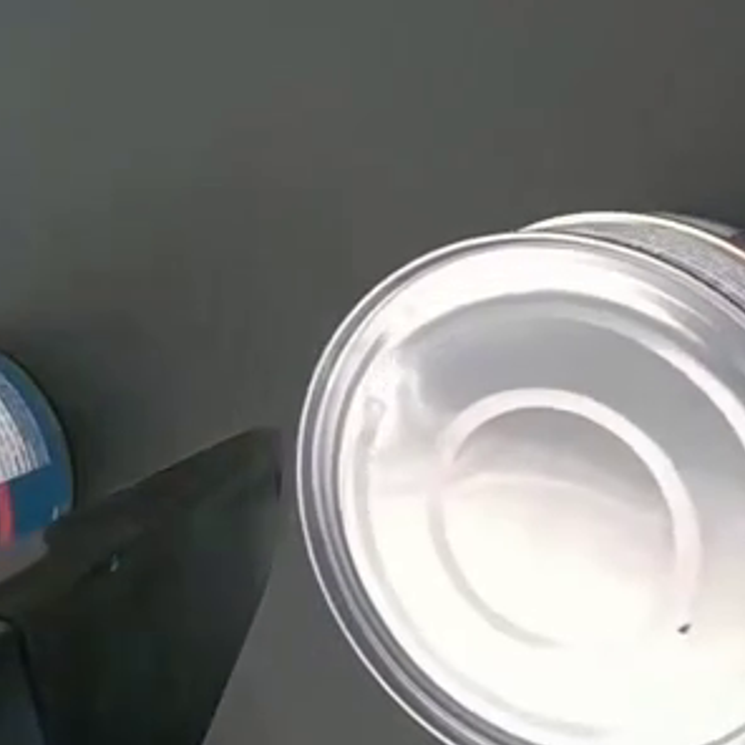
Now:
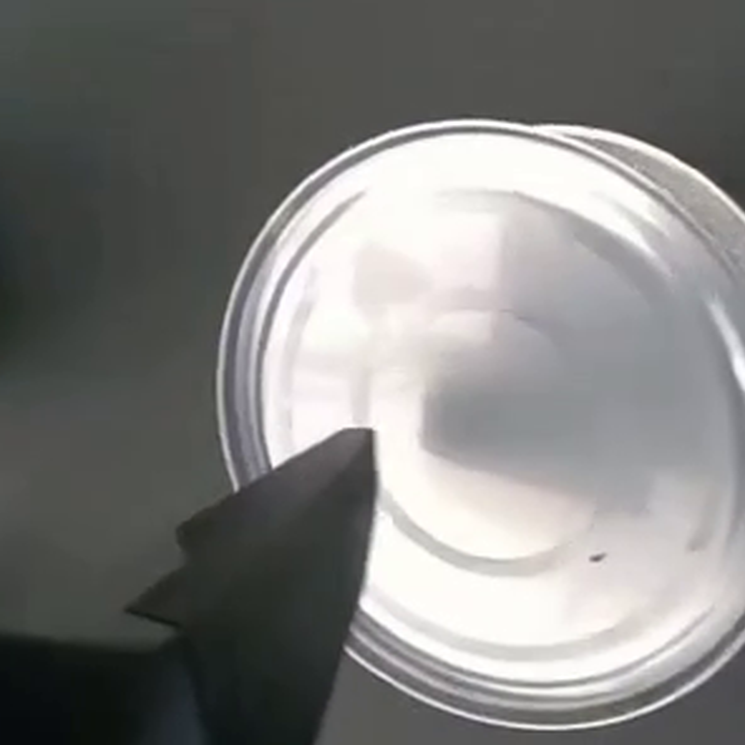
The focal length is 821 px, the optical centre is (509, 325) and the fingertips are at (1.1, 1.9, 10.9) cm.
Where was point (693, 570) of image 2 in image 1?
out of view
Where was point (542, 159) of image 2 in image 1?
[553, 260]
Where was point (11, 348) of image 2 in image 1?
[106, 488]
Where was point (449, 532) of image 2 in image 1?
[537, 622]
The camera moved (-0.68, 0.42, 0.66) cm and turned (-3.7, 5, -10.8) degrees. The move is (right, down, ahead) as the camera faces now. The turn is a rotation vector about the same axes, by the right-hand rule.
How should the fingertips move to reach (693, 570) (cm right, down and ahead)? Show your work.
Same point in image 1: out of view, so can't triangulate
Depth ≈ 10.6 cm
Right of the camera = (x - centre x) · depth / focal length = (693 - 509) · 10.6 / 821 = 2.4 cm
Down from the camera = (y - centre y) · depth / focal length = (570 - 325) · 10.6 / 821 = 3.2 cm
From the fingertips = (right, down, depth) - fingertips = (2.4, 3.2, 10.6) - (1.1, 1.9, 10.9) = (1.3, 1.3, -0.3) cm
Between the fingers? maybe
